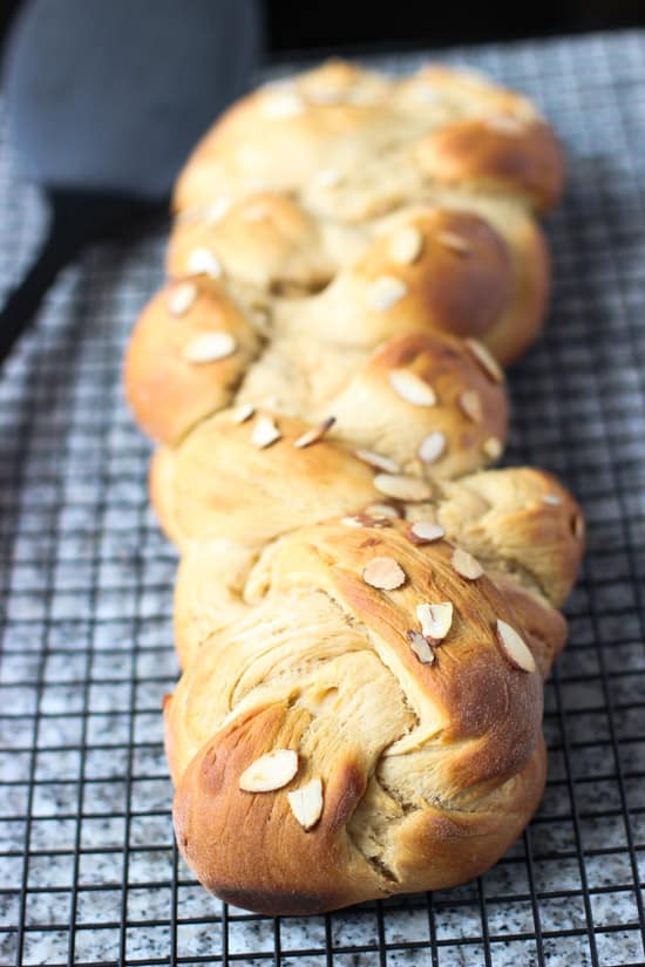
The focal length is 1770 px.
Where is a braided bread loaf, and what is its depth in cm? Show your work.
Position in the image: (354, 484)
Endpoints: (348, 900), (360, 74)
Span in pixels = √((360 − 348)² + (900 − 74)²) = 826 px
Physical span ≈ 24.3 cm
Depth = focal length × physical span / span in pixels = 1770 × 24.3 / 826 = 52.1 cm
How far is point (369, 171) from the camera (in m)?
0.61
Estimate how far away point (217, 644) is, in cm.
49.2
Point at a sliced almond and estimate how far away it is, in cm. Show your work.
Position in the image: (270, 771)
Endpoints: (239, 787), (297, 756)
Span in pixels = √((297 − 239)² + (787 − 756)²) = 66 px
Physical span ≈ 1.7 cm
Depth = focal length × physical span / span in pixels = 1770 × 1.7 / 66 = 45.6 cm
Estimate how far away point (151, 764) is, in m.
0.54
